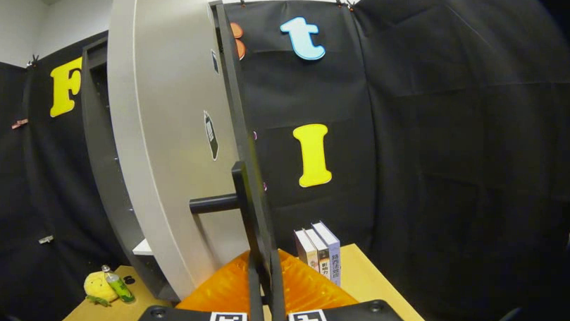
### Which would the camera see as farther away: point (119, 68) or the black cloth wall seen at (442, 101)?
The black cloth wall seen at (442, 101).

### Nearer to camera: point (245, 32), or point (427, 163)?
Point (427, 163).

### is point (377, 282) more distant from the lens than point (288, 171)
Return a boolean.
False

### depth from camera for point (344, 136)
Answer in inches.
~37.3 in.

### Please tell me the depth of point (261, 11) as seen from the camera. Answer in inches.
~33.3 in.

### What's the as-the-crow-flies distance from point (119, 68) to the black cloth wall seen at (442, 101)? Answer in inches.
~32.1 in.

